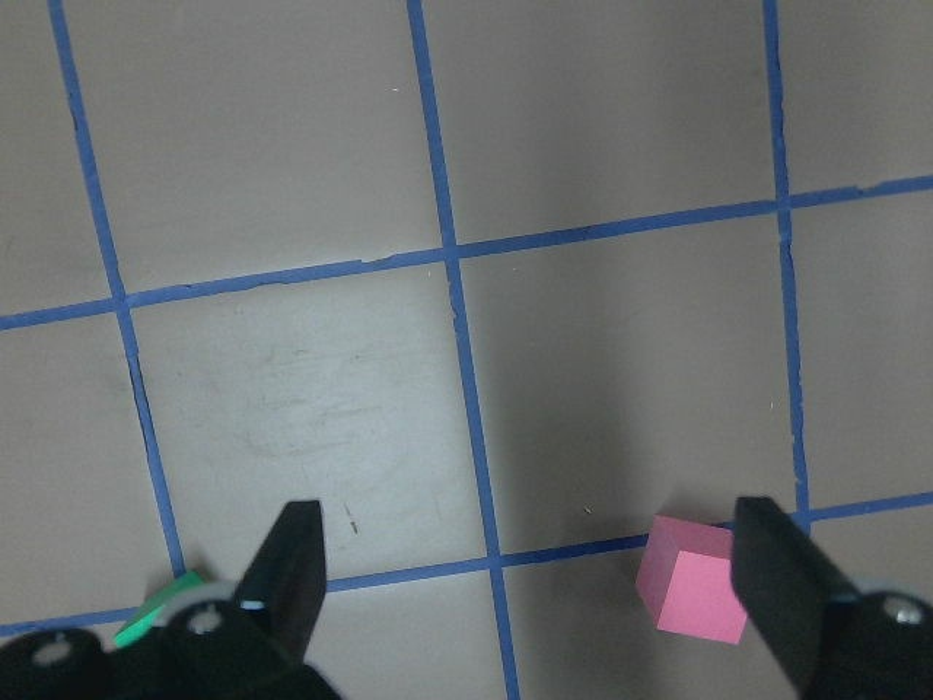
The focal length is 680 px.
Question: quick check: the pink cube left or right of the tool tip
Format: JSON
Answer: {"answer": "right"}

Question: Give the along-axis distance from the fingertip plane to the pink cube. Measure in centimeters. Format: JSON
Answer: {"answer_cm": 27.7}

Question: From the hand camera, give the pink cube's vertical offset from the gripper centerline. Measure in centimeters. Format: JSON Use signs: + is up.
Answer: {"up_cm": -18.3}

